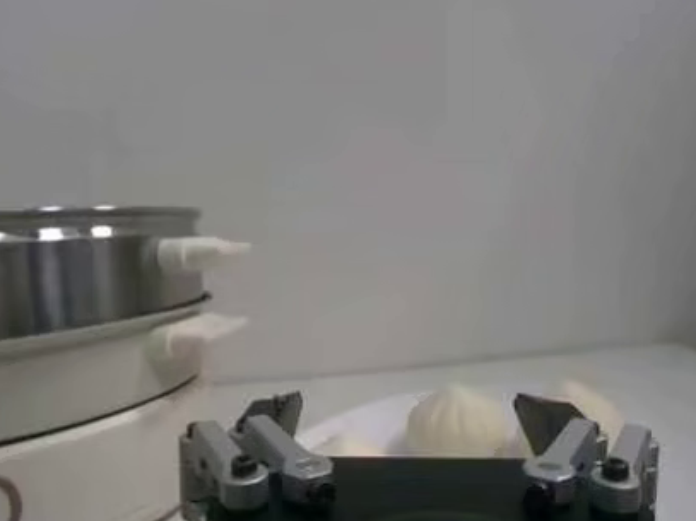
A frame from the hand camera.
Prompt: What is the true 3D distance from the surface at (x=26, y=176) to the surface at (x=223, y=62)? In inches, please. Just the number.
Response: 11.5

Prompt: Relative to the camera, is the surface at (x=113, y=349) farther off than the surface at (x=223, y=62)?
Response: No.

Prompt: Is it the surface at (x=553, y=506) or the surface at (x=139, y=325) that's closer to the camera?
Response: surface at (x=553, y=506)

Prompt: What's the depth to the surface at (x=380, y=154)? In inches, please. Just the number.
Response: 27.1

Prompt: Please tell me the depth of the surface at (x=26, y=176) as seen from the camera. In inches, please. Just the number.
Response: 29.0

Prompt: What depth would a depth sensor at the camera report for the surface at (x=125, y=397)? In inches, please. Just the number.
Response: 14.5

